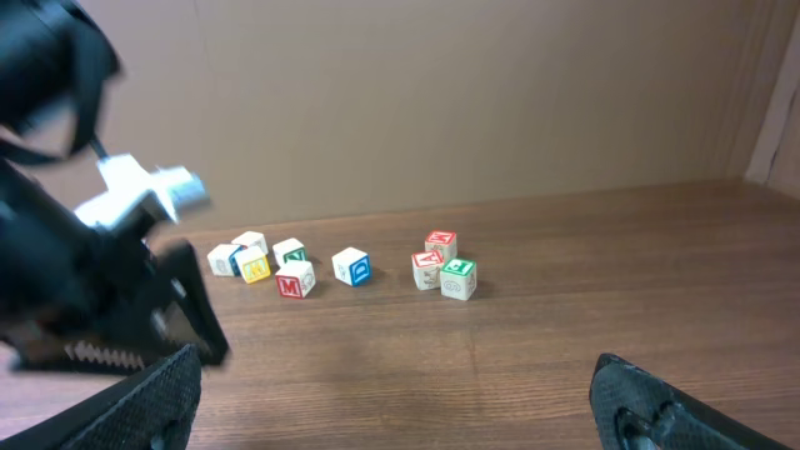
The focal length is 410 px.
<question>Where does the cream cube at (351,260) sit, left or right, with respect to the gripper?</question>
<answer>Pretty sure it's left.</answer>
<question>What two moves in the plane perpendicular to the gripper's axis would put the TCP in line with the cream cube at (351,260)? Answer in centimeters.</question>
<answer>Aligning the claw with the cream cube at (351,260) in the tool frame takes 5.2 cm to the left and 15.6 cm down.</answer>
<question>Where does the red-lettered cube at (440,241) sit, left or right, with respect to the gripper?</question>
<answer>Pretty sure it's right.</answer>
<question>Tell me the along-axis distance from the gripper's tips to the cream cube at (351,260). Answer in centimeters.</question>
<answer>About 32.7 cm, forward only.</answer>
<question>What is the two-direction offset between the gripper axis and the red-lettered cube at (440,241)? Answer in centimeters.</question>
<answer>Shift 4.9 cm to the right and 14.5 cm down.</answer>
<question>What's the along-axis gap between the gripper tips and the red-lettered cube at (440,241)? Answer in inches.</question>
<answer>Estimated 13.9 in.</answer>
